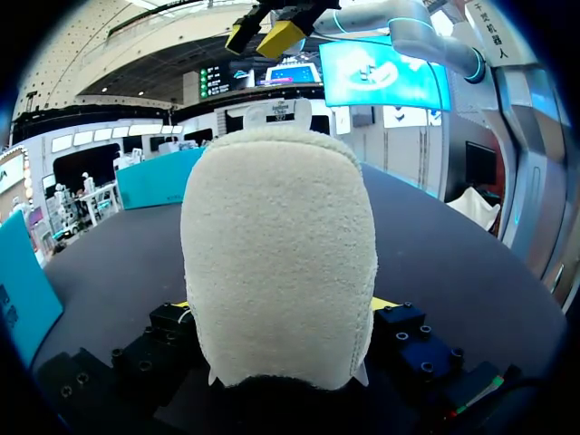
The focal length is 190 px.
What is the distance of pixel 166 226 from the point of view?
32.2 centimetres

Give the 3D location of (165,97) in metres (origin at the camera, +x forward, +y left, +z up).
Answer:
(4.642, 4.330, 4.396)

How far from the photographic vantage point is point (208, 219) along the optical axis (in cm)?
4.6

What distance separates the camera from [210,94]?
485.9 centimetres

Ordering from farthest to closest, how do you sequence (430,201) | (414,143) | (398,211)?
(414,143)
(430,201)
(398,211)

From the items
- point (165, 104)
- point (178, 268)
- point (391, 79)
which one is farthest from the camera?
point (165, 104)

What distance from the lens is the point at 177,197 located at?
0.457 m

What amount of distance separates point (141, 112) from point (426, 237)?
7.614 metres

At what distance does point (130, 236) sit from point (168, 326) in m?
0.353

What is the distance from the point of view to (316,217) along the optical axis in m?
0.046

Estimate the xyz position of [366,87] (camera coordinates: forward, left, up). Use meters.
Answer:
(1.130, -0.609, 1.048)

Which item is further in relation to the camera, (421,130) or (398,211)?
(421,130)

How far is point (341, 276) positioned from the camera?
0.151ft

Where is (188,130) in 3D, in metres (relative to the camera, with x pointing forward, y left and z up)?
(5.655, 3.601, 3.277)

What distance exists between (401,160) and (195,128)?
6.451 m

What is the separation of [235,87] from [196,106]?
1.612 m

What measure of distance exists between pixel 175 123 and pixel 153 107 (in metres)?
1.163

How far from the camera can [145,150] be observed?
186.48 inches

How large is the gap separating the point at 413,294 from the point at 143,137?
7196mm

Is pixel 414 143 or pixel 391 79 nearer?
pixel 391 79

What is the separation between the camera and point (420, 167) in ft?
9.879

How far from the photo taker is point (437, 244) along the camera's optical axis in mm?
202

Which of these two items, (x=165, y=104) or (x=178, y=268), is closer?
(x=178, y=268)
